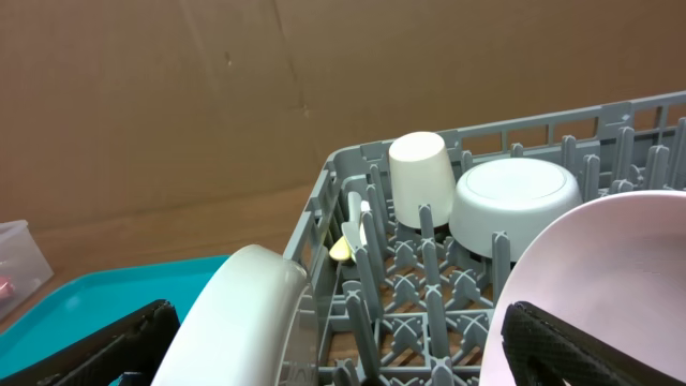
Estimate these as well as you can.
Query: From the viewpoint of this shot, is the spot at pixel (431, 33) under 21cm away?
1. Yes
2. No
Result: 2. No
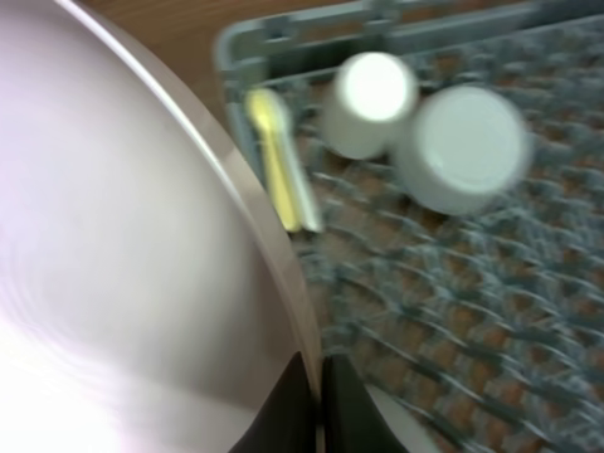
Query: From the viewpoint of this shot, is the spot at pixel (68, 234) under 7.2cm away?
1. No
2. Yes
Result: 1. No
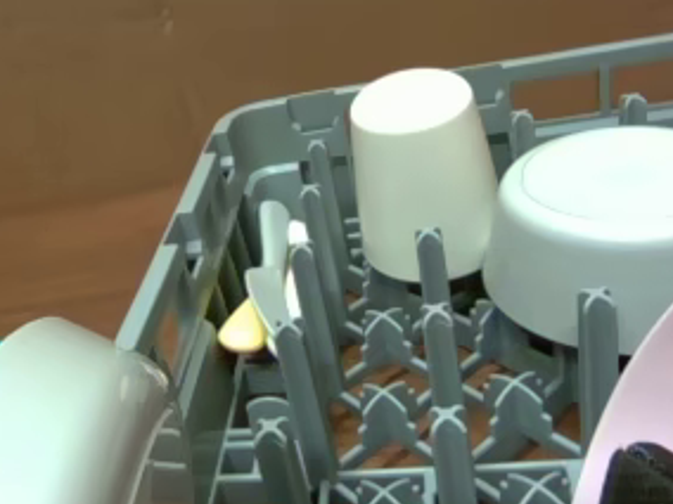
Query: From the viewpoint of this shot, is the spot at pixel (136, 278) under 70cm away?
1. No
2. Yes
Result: 2. Yes
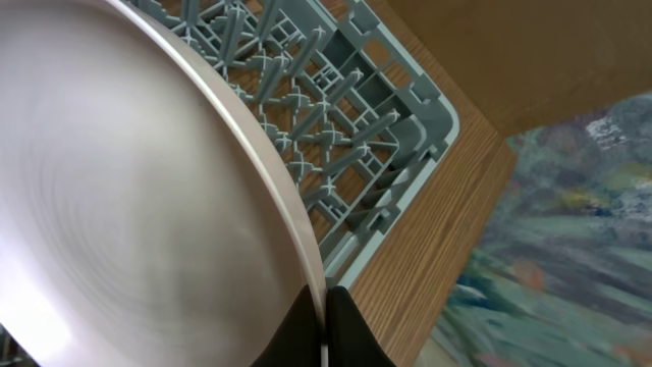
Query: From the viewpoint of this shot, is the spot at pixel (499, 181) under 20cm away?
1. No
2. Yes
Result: 1. No
